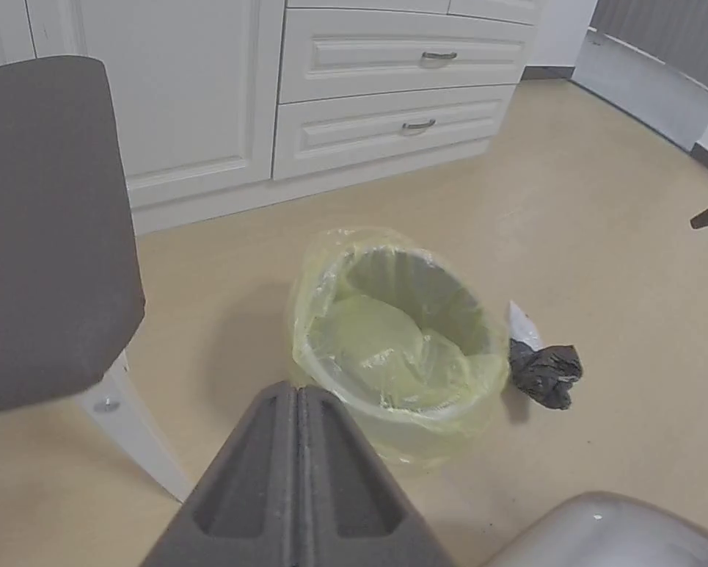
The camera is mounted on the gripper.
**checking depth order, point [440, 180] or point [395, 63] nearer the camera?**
point [395, 63]

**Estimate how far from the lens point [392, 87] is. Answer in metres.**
~0.774 m

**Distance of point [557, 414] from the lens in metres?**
~0.654 m

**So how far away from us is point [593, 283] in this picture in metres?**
~0.901 m

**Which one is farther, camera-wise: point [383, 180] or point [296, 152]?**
point [383, 180]

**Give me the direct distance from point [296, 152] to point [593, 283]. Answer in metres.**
~0.794 m

